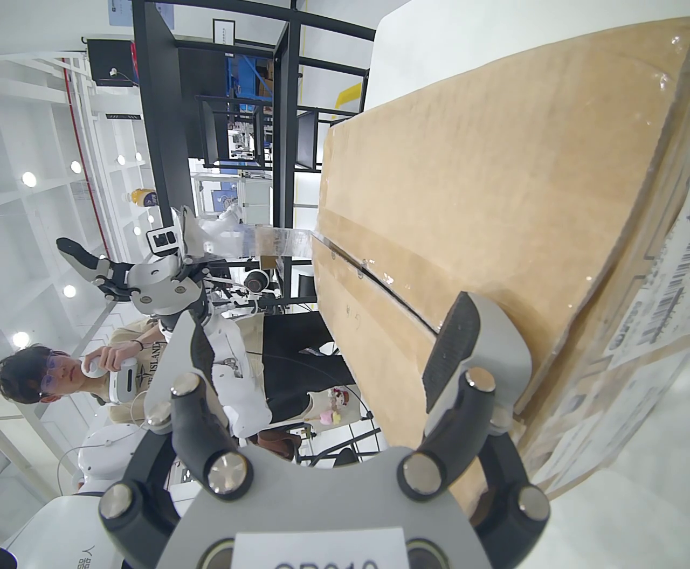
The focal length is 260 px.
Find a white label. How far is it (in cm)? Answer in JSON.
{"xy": [363, 548], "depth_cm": 4.6}
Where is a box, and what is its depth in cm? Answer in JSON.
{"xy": [545, 190], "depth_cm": 7.8}
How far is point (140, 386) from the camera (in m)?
0.86
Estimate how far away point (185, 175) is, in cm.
82.4
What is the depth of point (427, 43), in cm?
35.3
